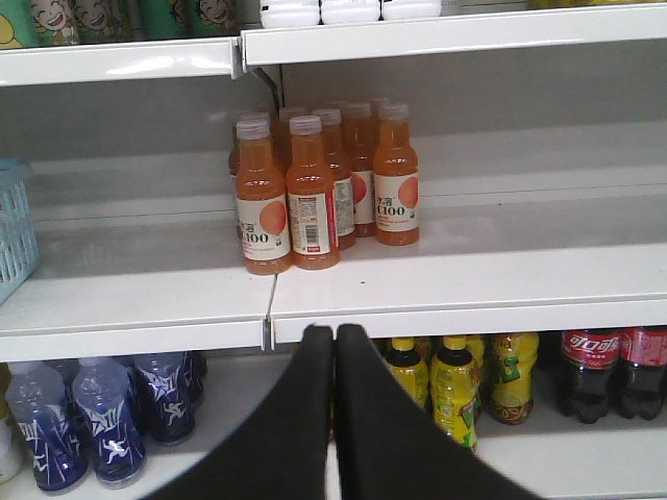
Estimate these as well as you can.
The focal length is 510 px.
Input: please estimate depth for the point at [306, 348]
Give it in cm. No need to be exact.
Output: 10cm, roughly.
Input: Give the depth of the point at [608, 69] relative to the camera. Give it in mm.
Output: Approximately 814mm.
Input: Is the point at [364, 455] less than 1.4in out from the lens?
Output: nope
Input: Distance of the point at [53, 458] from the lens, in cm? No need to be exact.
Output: The point at [53, 458] sits about 72cm away.
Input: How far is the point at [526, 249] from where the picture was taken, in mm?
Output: It's 705mm away.
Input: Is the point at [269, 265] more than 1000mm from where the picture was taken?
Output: nope
